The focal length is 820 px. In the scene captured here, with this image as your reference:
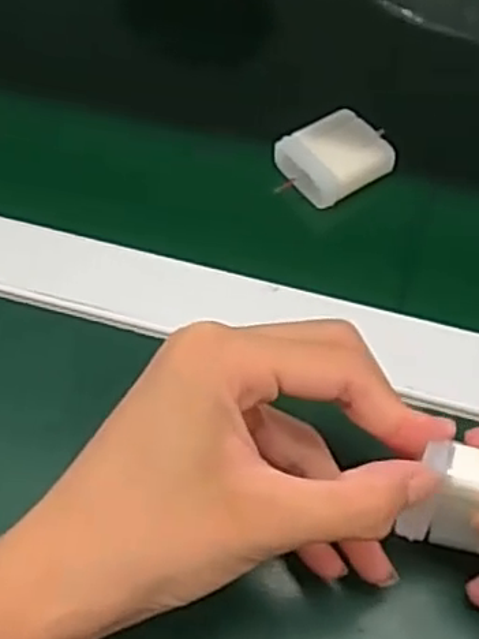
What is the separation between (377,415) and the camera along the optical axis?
0.26 m

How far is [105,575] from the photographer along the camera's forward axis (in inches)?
9.08

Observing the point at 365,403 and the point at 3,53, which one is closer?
the point at 365,403

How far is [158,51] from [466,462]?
957 mm

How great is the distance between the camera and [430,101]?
29.26 inches

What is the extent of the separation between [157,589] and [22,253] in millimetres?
201

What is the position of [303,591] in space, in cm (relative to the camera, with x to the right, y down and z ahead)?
(2.4, 9.8, 30.3)

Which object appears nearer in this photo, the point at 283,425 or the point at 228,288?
the point at 283,425

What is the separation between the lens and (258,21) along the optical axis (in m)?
1.05

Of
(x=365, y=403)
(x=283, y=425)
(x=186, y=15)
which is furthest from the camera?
(x=186, y=15)

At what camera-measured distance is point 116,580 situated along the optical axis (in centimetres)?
23.0

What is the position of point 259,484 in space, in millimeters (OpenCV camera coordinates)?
(6, 47, 241)

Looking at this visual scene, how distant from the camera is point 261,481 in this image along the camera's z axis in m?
0.24

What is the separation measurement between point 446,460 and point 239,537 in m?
0.07

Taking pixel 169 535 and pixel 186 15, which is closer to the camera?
pixel 169 535

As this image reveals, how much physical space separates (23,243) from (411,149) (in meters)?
0.47

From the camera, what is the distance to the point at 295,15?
103.3 cm

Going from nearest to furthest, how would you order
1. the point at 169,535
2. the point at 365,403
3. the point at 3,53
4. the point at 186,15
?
1. the point at 169,535
2. the point at 365,403
3. the point at 186,15
4. the point at 3,53

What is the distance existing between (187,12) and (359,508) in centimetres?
94.0

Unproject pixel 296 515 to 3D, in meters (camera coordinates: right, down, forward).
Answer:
(0.017, 0.057, 0.242)

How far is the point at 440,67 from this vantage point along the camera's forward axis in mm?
732

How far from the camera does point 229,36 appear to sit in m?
1.08

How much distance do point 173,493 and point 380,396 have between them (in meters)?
0.07
